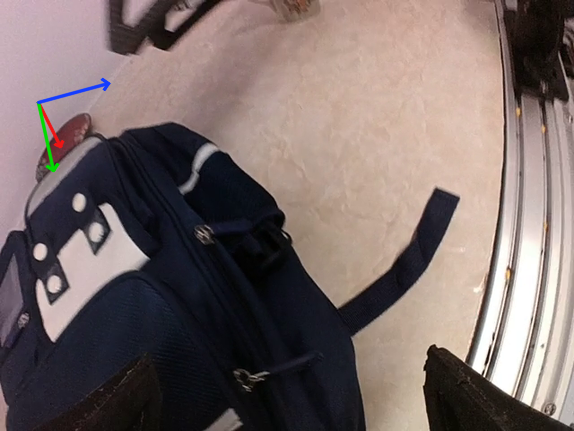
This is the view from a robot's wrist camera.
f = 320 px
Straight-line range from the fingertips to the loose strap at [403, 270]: 163 millimeters.
